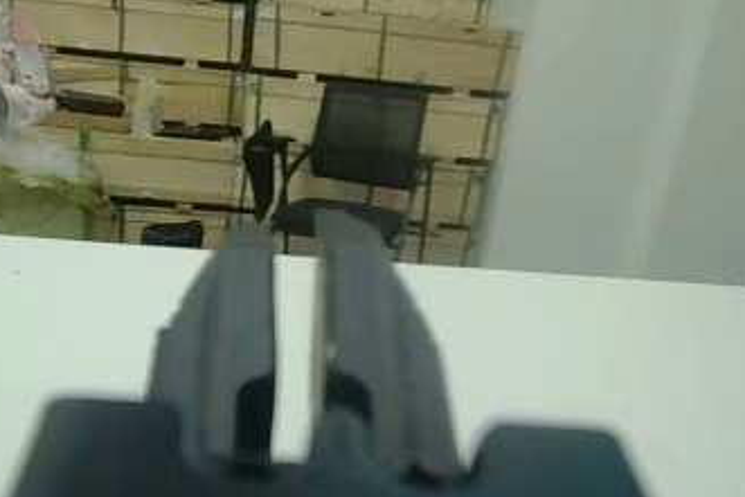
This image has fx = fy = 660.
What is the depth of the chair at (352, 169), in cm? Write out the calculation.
Actual size ~ 50.8 cm
Edge pixels: (285, 163), (417, 175)
Size in pixels = sqrt((417 - 285)**2 + (175 - 163)**2) = 133 px
Depth = focal length * actual size / size in pixels = 660 * 50.8 / 133 = 252.1 cm
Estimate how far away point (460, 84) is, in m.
2.68
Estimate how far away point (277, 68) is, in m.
2.68
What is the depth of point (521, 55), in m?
2.50
